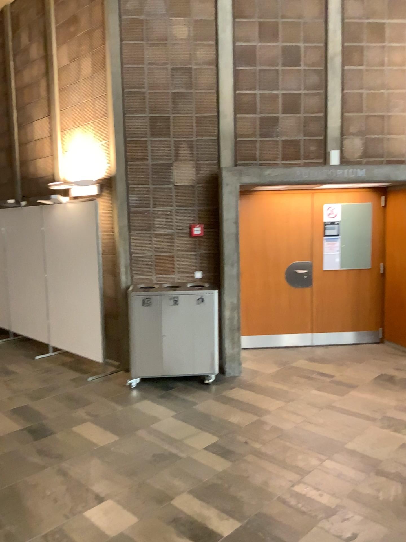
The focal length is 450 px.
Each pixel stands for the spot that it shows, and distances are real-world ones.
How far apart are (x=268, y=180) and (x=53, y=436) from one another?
3.24m

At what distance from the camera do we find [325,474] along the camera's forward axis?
294cm

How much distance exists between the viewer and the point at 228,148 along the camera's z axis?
4855mm

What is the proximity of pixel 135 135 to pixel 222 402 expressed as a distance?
2945mm

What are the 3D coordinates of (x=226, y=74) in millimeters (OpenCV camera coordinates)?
(263, -2078, 4887)

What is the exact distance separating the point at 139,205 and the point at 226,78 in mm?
1675

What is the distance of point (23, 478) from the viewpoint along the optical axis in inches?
116

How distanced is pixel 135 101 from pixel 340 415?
148 inches

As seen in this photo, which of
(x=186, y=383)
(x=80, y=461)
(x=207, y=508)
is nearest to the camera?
(x=207, y=508)

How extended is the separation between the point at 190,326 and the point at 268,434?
1429 millimetres

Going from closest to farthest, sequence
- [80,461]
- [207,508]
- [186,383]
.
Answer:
[207,508] < [80,461] < [186,383]

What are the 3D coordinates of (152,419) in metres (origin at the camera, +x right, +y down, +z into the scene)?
(-0.42, 1.31, 3.81)

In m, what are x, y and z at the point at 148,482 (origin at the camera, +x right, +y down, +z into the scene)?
(-0.35, 1.40, 2.90)

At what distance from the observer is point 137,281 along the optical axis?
4.95 meters

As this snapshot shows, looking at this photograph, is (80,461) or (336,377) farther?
(336,377)

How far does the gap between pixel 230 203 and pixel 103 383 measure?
7.55 ft

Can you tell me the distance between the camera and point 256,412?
154 inches

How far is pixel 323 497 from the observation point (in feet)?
8.84

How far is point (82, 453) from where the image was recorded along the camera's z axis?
328cm

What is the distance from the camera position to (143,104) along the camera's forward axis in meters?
4.89

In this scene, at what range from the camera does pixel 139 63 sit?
486cm

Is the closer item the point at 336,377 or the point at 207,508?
the point at 207,508

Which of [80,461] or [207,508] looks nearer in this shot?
[207,508]
